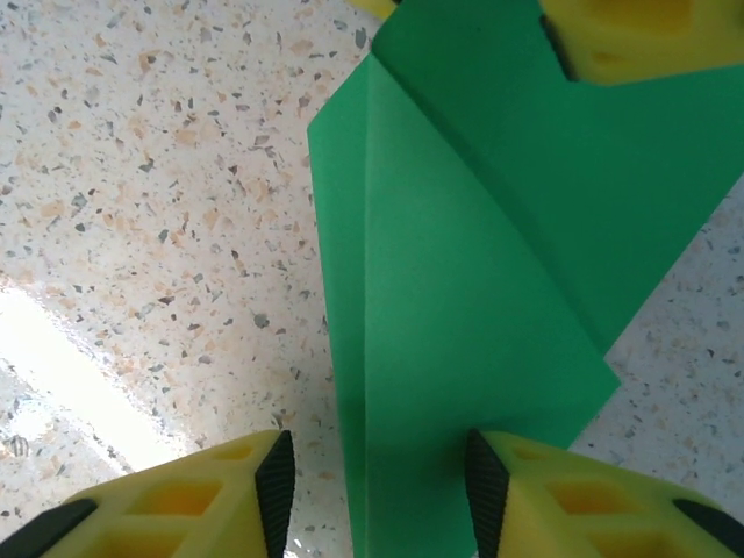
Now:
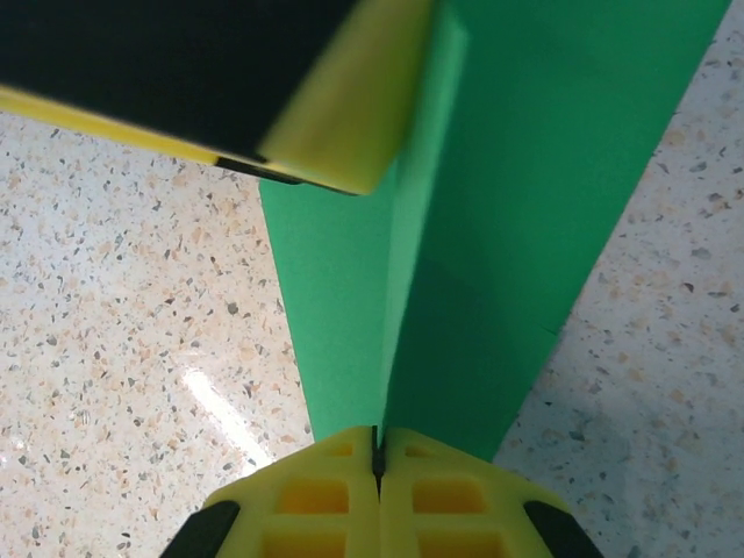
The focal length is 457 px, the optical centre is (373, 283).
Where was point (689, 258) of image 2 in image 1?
[715, 328]
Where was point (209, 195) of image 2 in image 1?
[233, 169]
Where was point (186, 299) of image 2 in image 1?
[193, 301]
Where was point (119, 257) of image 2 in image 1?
[79, 227]
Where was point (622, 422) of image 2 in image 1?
[646, 463]
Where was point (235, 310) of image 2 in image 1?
[264, 324]
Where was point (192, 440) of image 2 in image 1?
hidden
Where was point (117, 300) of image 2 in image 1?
[77, 288]
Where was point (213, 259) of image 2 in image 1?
[235, 255]
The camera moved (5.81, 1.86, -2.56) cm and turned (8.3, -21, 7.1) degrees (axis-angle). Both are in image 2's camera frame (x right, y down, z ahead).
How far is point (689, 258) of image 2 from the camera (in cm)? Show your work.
Same point in image 1: (715, 328)
Lens distortion: small
Corrected for the turn = (715, 328) rotated by (-8.3, 21, -7.1) degrees = (1126, 357)
Disparity in x = 1126 - 689 = 437 px
Pixels from centre = 1126 - 373 = 753 px
Depth = (focal length * move right - pixels from centre * move ahead) / disparity = (457 * 5.81 - 753 * (-2.56)) / 437 = (2655.17 - (-1927.68)) / 437 = 4582.85 / 437 = 10.5 cm
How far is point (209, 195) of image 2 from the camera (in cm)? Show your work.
Same point in image 1: (233, 169)
Lens distortion: small
Corrected for the turn = (233, 169) rotated by (-8.3, 21, -7.1) degrees = (398, 248)
Disparity in x = 398 - 209 = 189 px
Pixels from centre = 398 - 373 = 25 px
Depth = (focal length * move right - pixels from centre * move ahead) / disparity = (457 * 5.81 - 25 * (-2.56)) / 189 = (2655.17 - (-64)) / 189 = 2719.17 / 189 = 14.4 cm
